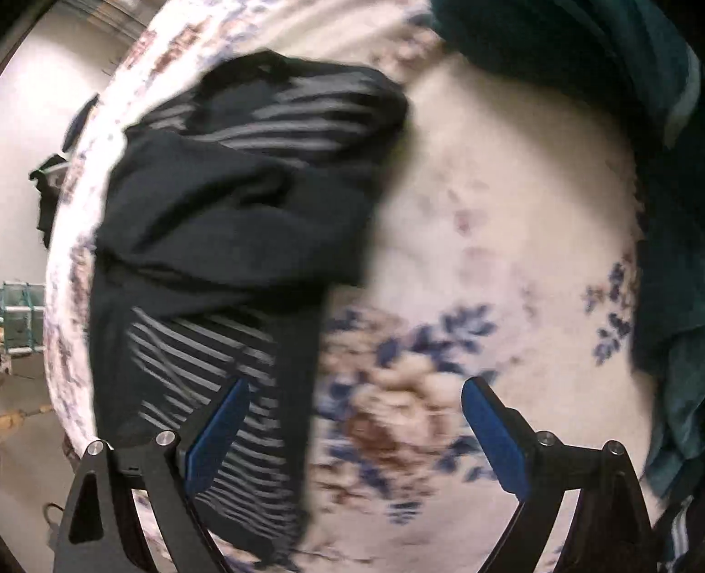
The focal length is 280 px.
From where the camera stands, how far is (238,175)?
24.0cm

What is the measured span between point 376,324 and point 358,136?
0.164m

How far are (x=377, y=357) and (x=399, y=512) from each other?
175 mm

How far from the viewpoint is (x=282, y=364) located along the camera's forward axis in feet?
0.793

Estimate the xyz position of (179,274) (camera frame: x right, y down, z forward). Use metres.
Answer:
(-0.183, -0.015, 0.255)

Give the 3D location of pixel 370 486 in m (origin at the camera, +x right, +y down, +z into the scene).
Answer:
(0.018, 0.202, 0.231)

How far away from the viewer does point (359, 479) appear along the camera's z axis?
0.234 meters

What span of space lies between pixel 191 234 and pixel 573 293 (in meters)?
0.371

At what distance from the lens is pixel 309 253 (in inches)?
8.40

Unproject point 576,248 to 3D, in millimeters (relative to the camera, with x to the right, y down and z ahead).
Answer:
(196, -37, 186)

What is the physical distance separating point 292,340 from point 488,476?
22.4cm

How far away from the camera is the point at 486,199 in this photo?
0.703 feet

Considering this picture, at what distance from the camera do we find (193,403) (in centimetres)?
26.9

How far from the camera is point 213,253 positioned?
243 mm

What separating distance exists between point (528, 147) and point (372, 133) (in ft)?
0.478

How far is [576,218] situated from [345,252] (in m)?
0.212

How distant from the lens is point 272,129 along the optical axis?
24.4 centimetres

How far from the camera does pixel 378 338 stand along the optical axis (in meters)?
0.242
